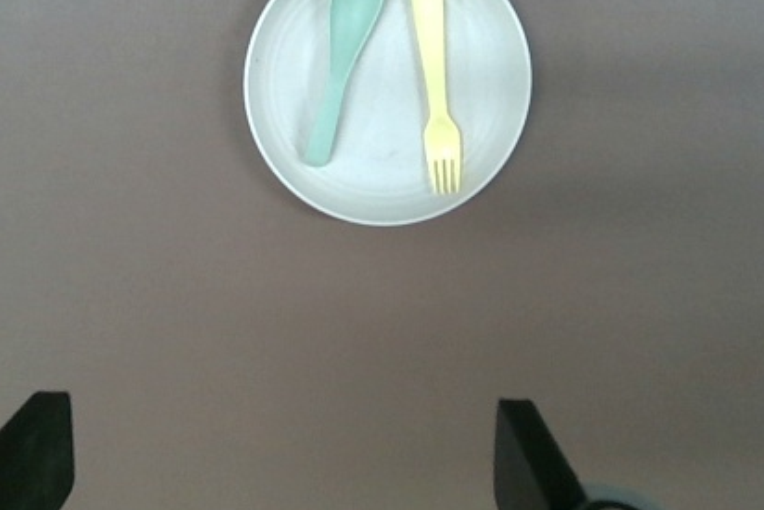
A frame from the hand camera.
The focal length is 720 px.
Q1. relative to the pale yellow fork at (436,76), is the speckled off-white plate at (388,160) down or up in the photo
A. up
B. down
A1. B

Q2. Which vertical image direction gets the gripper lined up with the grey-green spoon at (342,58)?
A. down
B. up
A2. B

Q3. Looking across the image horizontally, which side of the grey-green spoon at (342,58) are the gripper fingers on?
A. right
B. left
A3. B

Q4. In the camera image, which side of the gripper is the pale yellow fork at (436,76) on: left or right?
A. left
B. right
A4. B

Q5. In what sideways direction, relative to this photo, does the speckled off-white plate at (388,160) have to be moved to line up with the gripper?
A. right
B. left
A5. B

